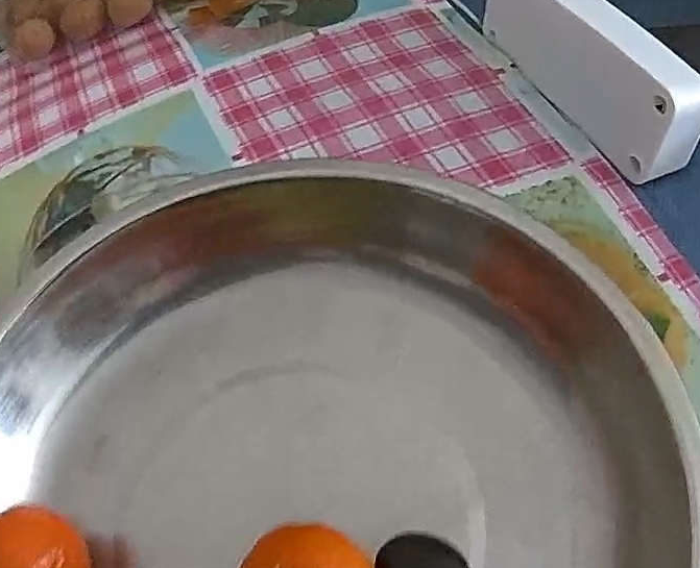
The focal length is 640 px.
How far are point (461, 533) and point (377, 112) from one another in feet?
0.574

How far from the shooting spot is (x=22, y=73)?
32.6 centimetres

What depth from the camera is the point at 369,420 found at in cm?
19.3

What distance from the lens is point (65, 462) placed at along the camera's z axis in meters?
0.188

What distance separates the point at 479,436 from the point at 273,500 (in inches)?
2.56

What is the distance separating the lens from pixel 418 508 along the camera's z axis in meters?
0.177

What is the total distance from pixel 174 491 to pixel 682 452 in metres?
0.149

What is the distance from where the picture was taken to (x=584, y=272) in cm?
17.9

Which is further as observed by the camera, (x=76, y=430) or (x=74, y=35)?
(x=74, y=35)

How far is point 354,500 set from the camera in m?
0.179

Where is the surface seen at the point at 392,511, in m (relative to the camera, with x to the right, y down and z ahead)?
(0.013, 0.065, 0.177)

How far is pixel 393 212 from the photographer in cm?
20.7

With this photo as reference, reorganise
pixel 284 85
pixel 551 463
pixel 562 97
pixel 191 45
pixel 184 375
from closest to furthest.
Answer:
pixel 551 463
pixel 184 375
pixel 562 97
pixel 284 85
pixel 191 45

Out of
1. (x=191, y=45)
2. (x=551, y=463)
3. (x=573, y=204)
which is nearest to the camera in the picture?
(x=551, y=463)

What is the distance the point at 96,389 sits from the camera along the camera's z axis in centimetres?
20.1

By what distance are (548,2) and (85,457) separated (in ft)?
0.823

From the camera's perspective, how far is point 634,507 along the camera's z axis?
0.519 ft

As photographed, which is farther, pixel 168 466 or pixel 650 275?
pixel 650 275

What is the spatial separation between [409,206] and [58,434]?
0.137 meters

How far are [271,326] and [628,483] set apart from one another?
4.83 inches

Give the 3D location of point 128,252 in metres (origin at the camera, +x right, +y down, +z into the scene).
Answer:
(-0.073, -0.012, 0.204)

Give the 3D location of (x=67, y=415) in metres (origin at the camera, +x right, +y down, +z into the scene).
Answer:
(-0.094, 0.041, 0.195)
